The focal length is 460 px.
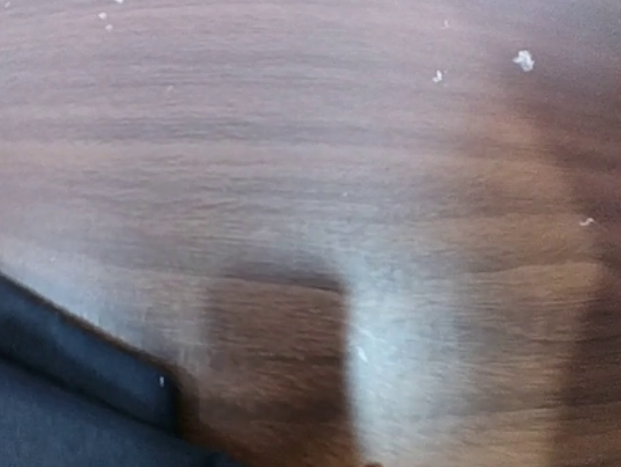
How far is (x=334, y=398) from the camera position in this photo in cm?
10.6

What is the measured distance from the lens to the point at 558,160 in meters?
0.12

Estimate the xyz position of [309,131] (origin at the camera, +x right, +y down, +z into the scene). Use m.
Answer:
(0.000, -0.027, 0.123)

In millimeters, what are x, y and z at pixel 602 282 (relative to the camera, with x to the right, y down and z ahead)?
(83, 12, 112)

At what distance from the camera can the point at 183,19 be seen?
0.437ft

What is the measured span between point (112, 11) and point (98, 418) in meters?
0.13

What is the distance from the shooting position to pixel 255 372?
4.23 inches

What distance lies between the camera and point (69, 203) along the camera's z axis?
0.388 ft

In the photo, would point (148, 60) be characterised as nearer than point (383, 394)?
No

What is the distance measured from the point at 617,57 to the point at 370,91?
96 millimetres

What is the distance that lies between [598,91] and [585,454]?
0.11m

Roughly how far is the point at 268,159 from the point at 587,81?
0.11m

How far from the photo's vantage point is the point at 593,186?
0.12 metres

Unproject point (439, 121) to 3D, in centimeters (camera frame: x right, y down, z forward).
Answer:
(3.6, -3.2, 12.3)

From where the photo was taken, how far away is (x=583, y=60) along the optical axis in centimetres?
13.0

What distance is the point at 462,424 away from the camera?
0.10 m

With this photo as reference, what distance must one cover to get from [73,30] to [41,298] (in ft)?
0.30

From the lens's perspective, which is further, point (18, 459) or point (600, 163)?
point (600, 163)

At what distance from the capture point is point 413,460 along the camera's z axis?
102 millimetres

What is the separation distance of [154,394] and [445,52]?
127 millimetres
